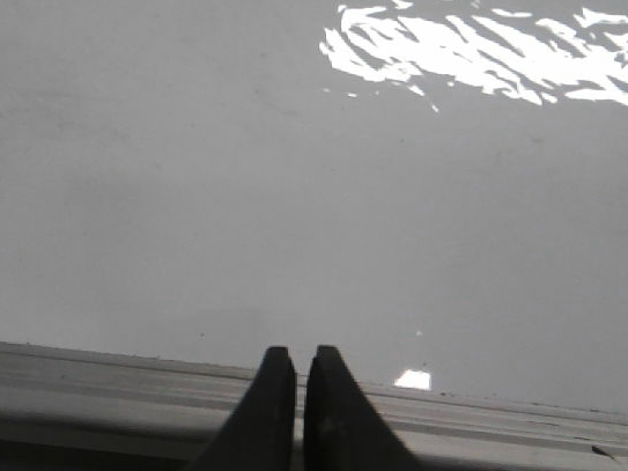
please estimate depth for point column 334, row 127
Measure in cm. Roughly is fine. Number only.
17
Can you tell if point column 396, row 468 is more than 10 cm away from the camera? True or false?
False.
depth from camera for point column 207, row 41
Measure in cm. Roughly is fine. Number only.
17
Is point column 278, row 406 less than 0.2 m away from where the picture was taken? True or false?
True.
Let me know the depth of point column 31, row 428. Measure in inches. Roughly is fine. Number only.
5
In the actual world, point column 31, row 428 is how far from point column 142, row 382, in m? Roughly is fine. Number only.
0.03
